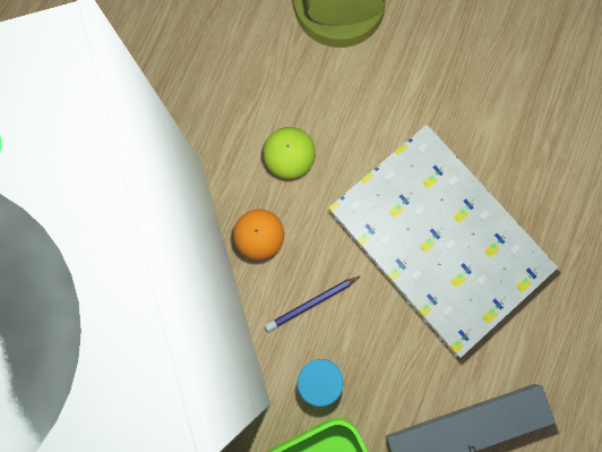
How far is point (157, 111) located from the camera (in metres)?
0.691

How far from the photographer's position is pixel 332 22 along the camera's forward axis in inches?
36.77

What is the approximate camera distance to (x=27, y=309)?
1.595 ft

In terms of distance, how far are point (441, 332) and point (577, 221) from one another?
23.3 cm

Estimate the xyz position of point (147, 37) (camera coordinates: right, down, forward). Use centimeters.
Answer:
(-20.2, -24.8, 100.5)

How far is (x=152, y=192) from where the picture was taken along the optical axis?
52.9 centimetres

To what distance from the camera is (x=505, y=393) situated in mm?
916

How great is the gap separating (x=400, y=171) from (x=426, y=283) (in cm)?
14.1

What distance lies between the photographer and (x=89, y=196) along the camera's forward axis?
0.501m

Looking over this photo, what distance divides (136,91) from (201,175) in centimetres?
33.7

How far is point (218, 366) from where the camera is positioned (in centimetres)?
59.6

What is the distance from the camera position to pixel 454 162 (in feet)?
3.049

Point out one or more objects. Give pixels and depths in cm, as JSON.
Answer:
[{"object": "book", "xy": [441, 240], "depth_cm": 91.4}, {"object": "pencil", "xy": [310, 304], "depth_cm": 93.4}, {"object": "cylinder", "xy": [320, 382], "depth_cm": 88.6}, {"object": "box", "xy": [470, 429], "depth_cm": 87.4}]

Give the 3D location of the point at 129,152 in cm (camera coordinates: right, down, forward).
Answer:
(-11.2, -4.8, 50.5)
